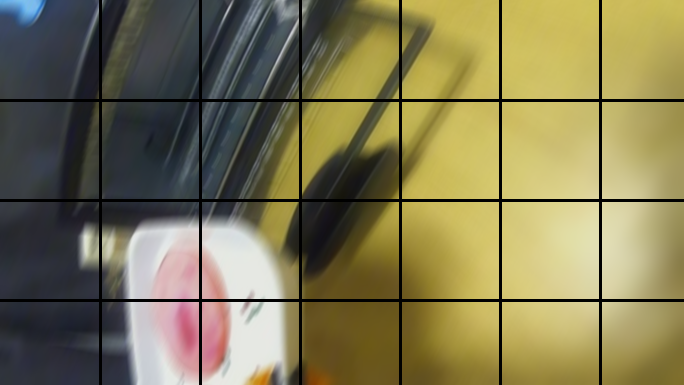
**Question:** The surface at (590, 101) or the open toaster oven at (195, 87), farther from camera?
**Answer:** The open toaster oven at (195, 87)

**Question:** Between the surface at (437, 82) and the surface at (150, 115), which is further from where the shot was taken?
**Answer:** The surface at (150, 115)

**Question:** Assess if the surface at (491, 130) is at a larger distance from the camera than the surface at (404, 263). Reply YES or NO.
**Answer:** NO

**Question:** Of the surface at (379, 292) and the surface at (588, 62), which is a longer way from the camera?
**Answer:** The surface at (379, 292)

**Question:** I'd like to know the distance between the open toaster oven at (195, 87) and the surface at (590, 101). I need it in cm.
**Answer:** Around 44.6 cm

